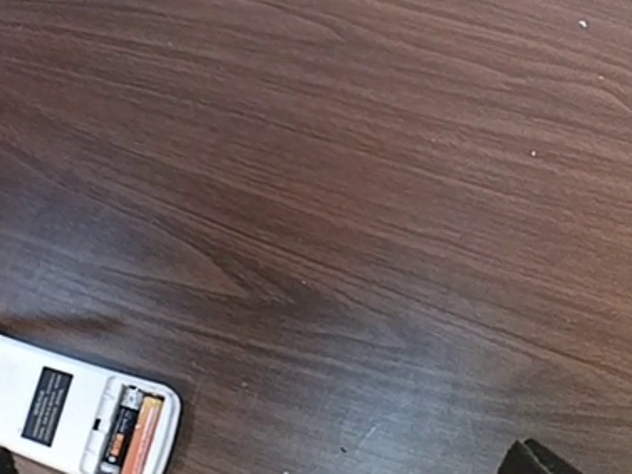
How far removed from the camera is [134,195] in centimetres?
31.0

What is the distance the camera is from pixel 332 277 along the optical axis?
0.939ft

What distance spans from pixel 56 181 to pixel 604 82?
0.361 metres

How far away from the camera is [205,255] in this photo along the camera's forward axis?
0.293 metres

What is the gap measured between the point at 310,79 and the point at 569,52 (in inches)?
7.22

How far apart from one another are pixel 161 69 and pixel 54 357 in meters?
0.202

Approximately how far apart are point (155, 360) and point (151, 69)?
19.6 cm

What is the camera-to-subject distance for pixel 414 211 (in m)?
0.302

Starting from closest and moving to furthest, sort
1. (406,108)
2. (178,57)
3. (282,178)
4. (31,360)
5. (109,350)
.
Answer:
(31,360) < (109,350) < (282,178) < (406,108) < (178,57)

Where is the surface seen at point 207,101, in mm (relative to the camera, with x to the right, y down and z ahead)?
(-67, -84, 340)

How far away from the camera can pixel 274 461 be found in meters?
0.245

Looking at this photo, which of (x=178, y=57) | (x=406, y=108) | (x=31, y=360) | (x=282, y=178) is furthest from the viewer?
(x=178, y=57)

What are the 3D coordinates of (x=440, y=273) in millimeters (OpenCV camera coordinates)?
(63, 19, 286)

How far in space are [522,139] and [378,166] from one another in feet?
0.299

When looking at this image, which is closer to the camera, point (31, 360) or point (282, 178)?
point (31, 360)

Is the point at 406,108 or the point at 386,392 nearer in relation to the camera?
the point at 386,392

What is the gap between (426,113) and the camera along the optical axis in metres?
0.332

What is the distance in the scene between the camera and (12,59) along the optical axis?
1.204 ft

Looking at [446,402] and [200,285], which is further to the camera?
[200,285]

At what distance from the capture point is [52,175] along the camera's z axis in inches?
12.54

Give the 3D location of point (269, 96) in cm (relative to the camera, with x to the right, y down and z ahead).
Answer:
(-2.8, -8.6, 34.1)

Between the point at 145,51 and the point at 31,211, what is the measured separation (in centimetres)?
13.8

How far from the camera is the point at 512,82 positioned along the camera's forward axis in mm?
343
